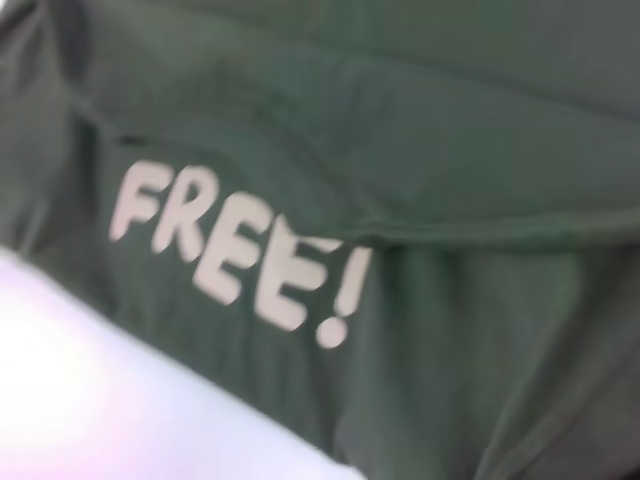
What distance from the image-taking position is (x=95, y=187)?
384mm

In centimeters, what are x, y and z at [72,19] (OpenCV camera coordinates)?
(-17.7, -15.5, 42.6)

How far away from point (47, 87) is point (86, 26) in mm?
50

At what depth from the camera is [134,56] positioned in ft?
1.27

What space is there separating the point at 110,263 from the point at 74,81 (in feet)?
0.44

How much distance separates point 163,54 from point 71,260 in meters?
0.14

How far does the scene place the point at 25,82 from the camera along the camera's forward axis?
440mm

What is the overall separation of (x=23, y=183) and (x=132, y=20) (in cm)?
13.2

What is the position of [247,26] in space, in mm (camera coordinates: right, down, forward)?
(-44, -120, 341)

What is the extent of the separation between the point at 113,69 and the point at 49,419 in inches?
8.73

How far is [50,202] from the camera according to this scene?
1.282 feet

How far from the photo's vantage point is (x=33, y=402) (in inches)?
14.78

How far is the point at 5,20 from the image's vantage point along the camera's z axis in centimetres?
47.1

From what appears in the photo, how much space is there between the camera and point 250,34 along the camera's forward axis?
338 mm

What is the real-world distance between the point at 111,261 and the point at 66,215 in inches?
2.08

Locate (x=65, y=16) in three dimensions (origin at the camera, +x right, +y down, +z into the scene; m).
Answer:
(-0.183, -0.159, 0.431)

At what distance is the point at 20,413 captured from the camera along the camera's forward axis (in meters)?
0.38

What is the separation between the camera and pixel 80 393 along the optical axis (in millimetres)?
357
